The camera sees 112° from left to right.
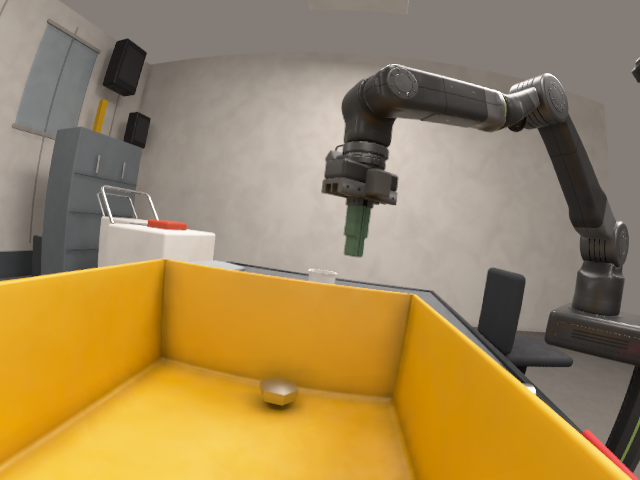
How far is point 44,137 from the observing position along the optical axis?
3182 mm

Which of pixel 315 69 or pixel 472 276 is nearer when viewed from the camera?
pixel 472 276

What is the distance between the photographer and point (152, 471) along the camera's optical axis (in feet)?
0.757

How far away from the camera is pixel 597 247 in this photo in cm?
61.2

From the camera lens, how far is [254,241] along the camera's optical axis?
4.645 meters

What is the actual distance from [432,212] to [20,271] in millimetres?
5668

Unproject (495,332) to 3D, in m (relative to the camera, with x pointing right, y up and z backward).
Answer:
(0.961, -0.506, -1.575)

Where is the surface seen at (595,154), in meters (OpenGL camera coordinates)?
(4.342, 1.347, -3.774)

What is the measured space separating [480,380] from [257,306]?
0.343 metres

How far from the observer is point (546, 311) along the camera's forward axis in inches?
155.64

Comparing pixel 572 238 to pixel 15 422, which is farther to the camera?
pixel 572 238

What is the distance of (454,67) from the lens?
13.613ft

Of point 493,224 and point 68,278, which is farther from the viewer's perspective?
point 493,224

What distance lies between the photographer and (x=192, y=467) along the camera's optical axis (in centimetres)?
25.4

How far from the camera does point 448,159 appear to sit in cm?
419.6

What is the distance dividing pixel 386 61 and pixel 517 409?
5.068 meters

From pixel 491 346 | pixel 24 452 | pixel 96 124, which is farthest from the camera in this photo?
pixel 96 124

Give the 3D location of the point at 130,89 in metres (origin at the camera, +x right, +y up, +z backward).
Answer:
(-2.942, 2.337, -4.143)

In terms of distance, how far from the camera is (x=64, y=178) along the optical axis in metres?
2.664

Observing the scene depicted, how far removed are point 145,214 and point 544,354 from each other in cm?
555.7

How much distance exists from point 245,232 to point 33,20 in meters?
4.399

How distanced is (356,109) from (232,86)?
5.030 m

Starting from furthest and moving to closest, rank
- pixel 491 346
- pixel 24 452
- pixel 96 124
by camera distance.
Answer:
1. pixel 96 124
2. pixel 491 346
3. pixel 24 452
